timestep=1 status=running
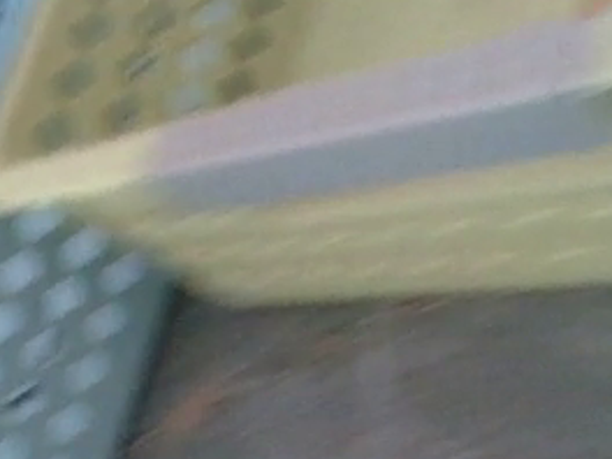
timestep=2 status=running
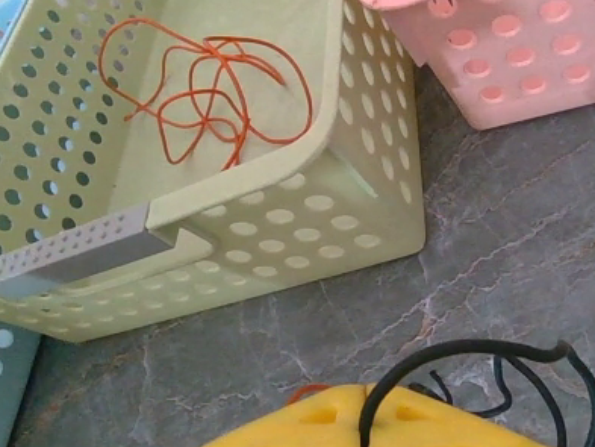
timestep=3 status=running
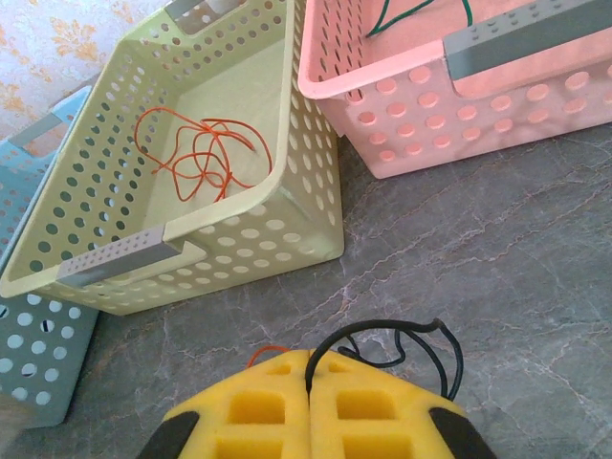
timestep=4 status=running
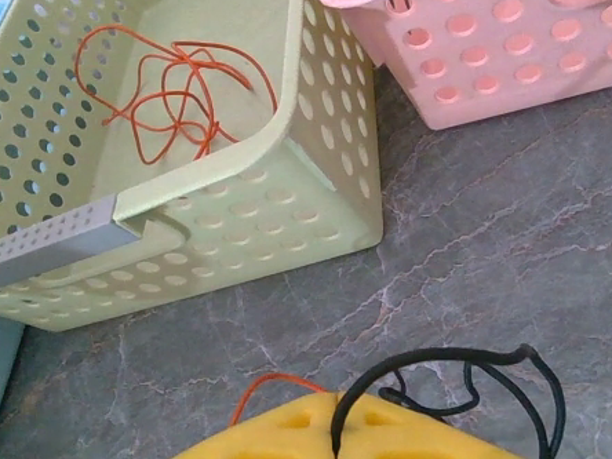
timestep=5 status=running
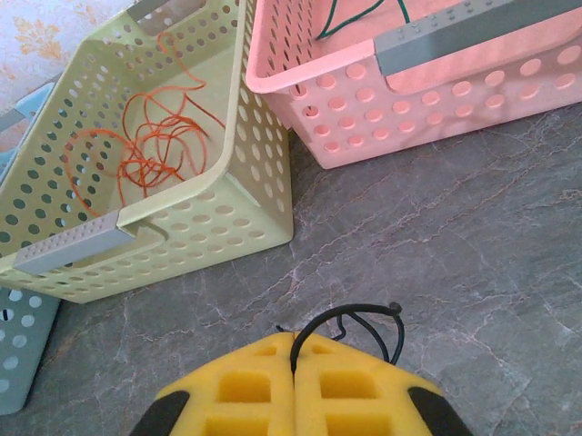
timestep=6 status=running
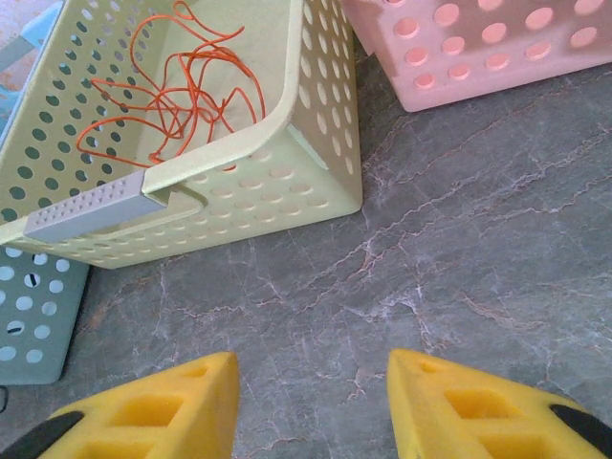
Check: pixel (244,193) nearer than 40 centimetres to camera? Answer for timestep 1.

yep

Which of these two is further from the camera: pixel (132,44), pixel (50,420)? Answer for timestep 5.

pixel (132,44)

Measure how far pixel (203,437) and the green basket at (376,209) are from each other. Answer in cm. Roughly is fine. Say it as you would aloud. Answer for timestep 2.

twelve centimetres

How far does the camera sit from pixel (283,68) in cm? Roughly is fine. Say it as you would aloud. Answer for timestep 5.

twenty-two centimetres

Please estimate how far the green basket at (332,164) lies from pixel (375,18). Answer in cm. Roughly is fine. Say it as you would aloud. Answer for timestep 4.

five centimetres

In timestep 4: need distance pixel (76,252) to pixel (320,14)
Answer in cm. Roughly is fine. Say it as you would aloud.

twelve centimetres

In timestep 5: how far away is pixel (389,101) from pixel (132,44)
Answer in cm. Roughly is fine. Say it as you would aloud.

thirty-three centimetres

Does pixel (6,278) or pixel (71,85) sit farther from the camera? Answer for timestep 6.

pixel (71,85)

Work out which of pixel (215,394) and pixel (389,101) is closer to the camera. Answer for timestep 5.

pixel (215,394)

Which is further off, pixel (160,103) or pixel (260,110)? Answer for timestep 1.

pixel (160,103)

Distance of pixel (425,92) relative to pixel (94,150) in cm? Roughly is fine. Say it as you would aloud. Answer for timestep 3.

twenty-eight centimetres

